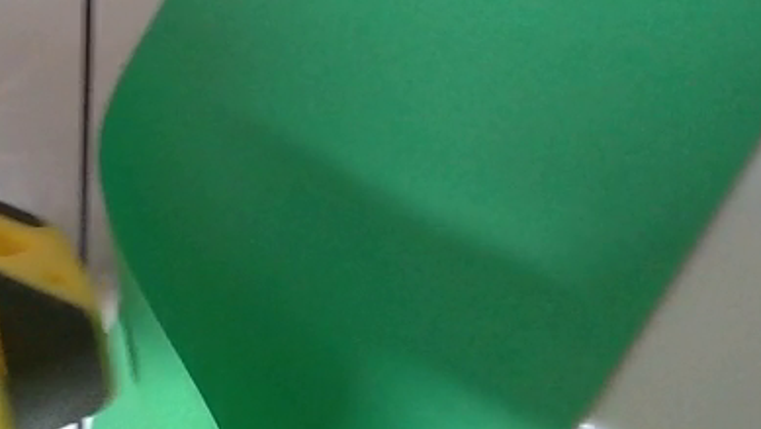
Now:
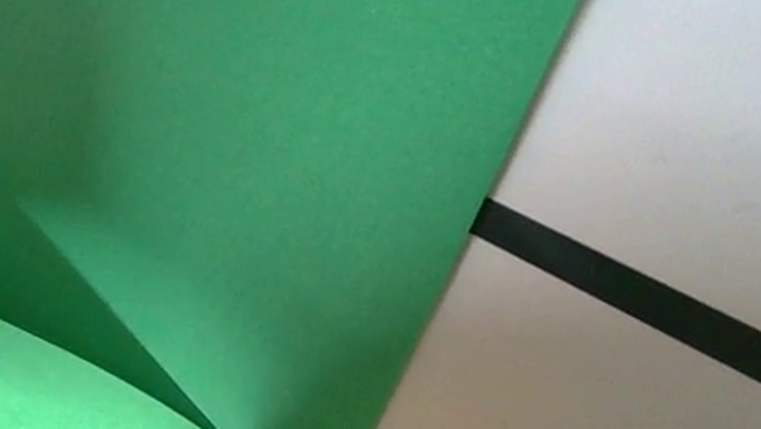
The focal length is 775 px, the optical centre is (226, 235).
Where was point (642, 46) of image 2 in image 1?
out of view
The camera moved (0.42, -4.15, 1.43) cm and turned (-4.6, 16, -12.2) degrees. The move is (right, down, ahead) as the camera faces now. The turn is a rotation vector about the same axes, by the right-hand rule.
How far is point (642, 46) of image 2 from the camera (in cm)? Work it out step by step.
Same point in image 1: out of view, so can't triangulate
Depth by eye ≈ 7.0 cm
